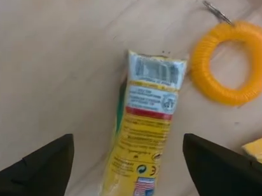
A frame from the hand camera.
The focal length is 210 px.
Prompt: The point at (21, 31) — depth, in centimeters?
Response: The z-distance from the camera to the point at (21, 31) is 12.2 cm.

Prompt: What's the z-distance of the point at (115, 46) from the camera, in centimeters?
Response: The point at (115, 46) lies at roughly 12.9 cm from the camera.

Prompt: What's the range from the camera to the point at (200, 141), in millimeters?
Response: From where the picture was taken, the point at (200, 141) is about 97 mm away.

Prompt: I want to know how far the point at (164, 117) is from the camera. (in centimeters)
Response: The camera sees the point at (164, 117) at a depth of 11.4 cm.

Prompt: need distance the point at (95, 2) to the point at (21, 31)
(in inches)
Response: The estimated distance from the point at (21, 31) to the point at (95, 2) is 1.9 in.

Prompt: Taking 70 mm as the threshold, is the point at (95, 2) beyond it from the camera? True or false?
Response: true

